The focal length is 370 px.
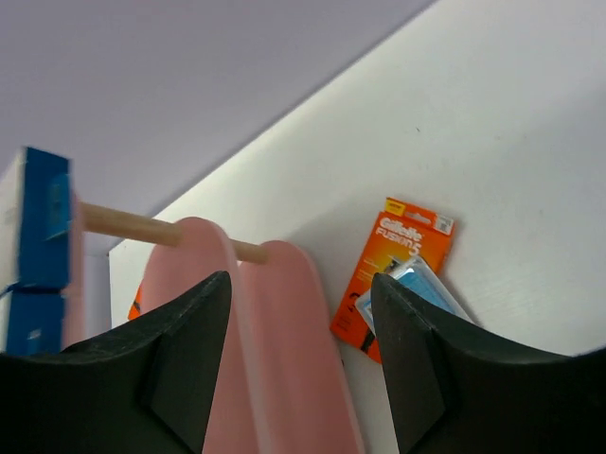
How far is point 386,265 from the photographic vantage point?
1.579ft

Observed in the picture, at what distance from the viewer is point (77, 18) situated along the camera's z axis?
0.451 metres

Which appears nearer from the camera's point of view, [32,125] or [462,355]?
[462,355]

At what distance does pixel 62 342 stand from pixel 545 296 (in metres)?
0.438

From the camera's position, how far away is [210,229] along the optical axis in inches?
17.49

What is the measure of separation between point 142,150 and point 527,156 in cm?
61.7

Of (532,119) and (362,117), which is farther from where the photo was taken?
(362,117)

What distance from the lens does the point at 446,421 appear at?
0.232 feet

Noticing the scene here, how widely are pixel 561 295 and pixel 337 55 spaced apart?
0.461 metres

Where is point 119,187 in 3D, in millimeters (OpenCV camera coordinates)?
(-375, -79, 768)

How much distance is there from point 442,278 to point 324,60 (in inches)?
15.26

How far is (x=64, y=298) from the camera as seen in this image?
0.250 metres

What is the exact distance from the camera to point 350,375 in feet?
1.644

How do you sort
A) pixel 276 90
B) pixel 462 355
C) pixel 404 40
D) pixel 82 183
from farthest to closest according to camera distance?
1. pixel 82 183
2. pixel 276 90
3. pixel 404 40
4. pixel 462 355

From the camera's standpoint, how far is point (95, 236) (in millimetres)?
923

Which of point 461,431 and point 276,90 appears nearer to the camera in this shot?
point 461,431

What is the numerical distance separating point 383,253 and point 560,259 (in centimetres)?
19.3

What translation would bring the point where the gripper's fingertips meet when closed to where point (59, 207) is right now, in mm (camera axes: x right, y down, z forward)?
(-169, -32, 113)

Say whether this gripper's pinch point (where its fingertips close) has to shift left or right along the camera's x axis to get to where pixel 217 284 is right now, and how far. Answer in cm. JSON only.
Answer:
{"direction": "left", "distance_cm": 2.6}

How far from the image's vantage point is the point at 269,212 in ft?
2.164

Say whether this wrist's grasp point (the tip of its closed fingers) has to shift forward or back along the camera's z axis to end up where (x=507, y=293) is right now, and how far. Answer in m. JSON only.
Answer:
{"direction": "forward", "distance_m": 0.261}

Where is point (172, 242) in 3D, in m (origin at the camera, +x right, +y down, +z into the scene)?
(-0.164, 0.022, 0.476)

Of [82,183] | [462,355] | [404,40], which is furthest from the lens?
[82,183]

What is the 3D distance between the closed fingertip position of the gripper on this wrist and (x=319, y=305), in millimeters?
389

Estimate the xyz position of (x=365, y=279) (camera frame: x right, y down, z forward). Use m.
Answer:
(0.086, 0.071, 0.493)

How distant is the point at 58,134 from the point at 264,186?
1.148ft

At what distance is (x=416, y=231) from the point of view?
470mm
